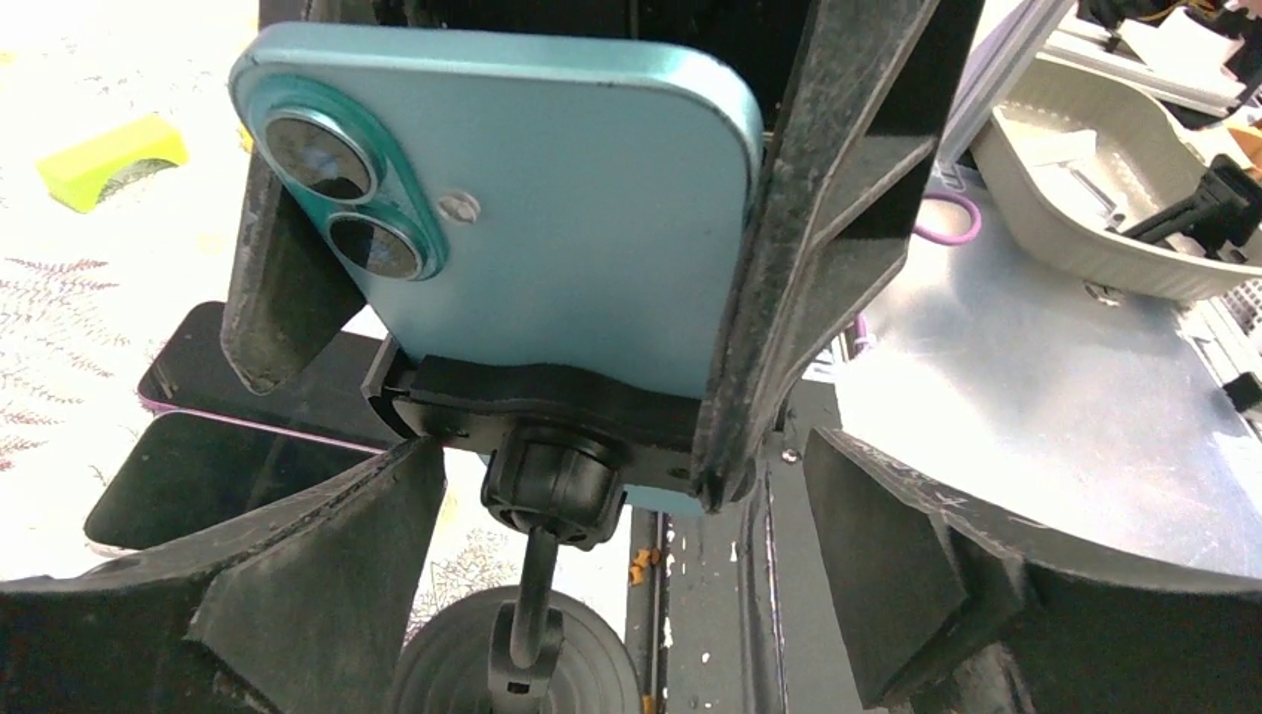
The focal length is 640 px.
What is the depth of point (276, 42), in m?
0.079
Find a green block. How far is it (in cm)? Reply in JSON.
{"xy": [76, 171], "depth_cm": 37.3}
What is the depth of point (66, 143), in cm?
41.6
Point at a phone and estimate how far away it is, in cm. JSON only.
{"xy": [514, 170], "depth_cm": 8.3}
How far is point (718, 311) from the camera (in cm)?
9.6
